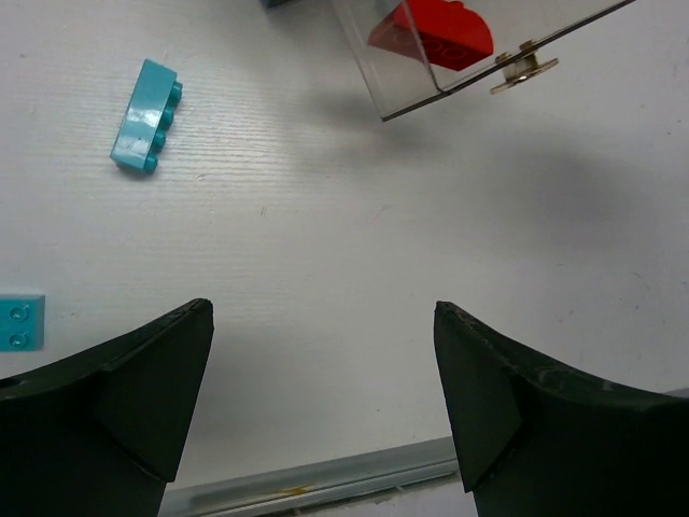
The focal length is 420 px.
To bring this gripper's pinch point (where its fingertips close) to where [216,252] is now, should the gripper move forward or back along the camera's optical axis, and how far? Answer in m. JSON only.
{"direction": "forward", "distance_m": 0.154}

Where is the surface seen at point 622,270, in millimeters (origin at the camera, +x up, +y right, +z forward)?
(-9, 310, 453)

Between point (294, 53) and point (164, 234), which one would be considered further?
point (294, 53)

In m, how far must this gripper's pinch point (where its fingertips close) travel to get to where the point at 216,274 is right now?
0.17

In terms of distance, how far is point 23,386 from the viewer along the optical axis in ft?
0.24

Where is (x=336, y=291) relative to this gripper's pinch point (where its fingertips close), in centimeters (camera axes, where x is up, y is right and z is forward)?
(-0.6, 0.5, 18.8)

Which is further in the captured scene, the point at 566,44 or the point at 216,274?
the point at 566,44

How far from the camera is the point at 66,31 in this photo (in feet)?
0.86

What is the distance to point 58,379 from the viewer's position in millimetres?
77

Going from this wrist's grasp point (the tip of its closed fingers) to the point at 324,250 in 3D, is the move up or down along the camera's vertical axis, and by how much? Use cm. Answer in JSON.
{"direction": "up", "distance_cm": 2.6}

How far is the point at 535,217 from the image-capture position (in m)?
0.41

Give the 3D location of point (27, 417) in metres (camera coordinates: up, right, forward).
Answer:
(-0.023, -0.045, 0.061)

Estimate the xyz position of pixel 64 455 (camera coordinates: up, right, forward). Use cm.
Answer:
(-3.2, -4.5, 7.0)

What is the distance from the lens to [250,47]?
0.30m

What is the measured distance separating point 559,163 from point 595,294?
14.5cm

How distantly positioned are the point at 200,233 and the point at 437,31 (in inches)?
7.72

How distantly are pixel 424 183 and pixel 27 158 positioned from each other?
0.935 feet

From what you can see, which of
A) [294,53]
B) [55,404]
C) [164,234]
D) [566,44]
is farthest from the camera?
[566,44]

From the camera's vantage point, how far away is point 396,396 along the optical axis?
36.5 cm

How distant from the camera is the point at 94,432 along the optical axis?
7.8 cm

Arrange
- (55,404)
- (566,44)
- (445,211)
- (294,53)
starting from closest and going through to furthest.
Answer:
(55,404) → (294,53) → (445,211) → (566,44)

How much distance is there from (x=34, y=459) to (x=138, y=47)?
0.29m

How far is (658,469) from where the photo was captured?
0.05m

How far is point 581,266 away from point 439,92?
0.32 metres

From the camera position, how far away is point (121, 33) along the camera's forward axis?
27.2 cm

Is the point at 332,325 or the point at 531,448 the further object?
the point at 332,325

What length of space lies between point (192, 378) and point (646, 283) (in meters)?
0.52
